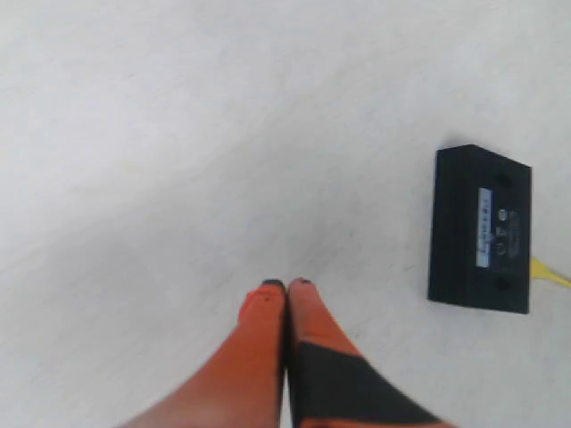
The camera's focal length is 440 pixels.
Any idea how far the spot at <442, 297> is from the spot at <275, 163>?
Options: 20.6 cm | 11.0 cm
11.0 cm

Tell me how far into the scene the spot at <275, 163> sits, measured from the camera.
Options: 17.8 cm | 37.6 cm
17.8 cm

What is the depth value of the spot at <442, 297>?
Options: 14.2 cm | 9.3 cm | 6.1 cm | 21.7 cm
21.7 cm

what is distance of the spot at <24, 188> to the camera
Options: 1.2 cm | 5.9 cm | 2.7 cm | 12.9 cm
12.9 cm

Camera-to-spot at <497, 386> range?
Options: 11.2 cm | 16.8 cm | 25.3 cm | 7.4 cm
25.3 cm

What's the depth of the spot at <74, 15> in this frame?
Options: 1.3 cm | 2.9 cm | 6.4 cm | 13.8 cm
13.8 cm

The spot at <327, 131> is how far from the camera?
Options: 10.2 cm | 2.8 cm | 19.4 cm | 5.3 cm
19.4 cm

